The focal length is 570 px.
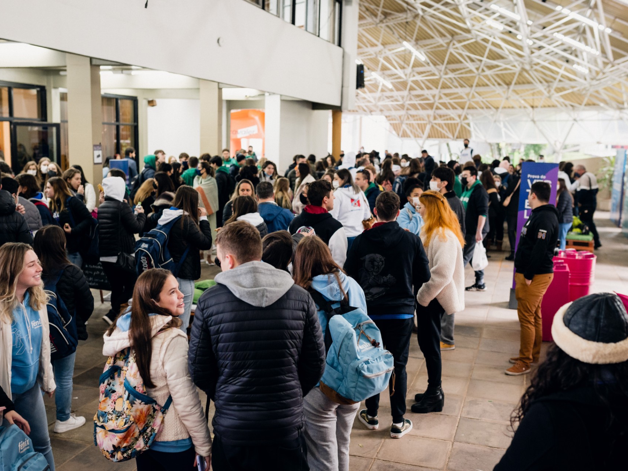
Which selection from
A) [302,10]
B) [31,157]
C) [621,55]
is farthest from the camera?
[621,55]

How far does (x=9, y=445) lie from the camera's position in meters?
2.53

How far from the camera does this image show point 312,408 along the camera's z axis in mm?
3192

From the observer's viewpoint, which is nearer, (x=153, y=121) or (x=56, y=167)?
(x=56, y=167)

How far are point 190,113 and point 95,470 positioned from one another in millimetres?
14820

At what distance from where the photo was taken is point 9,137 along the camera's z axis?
1240 centimetres

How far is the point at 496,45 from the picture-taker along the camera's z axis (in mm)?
29294

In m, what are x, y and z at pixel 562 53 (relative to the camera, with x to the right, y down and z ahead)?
(9.38, -6.89, 21.51)

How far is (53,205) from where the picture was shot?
648 cm

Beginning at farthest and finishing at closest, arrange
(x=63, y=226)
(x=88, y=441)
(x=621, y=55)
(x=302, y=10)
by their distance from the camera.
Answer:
(x=621, y=55) → (x=302, y=10) → (x=63, y=226) → (x=88, y=441)

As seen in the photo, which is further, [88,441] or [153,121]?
[153,121]

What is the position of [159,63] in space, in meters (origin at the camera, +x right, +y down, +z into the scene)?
(-2.62, -2.92, 9.80)

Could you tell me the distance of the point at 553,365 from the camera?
1805 mm

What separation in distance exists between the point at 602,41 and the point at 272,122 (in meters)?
11.2

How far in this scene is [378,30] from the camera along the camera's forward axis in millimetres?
32525

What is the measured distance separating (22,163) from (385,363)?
1175 cm

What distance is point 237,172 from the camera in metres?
11.0

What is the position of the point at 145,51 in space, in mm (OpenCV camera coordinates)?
(-2733, -2989, 9403)

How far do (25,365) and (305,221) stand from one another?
2537 mm

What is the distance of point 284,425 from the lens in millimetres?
2529

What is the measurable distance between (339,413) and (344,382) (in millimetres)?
375

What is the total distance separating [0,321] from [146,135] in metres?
15.5
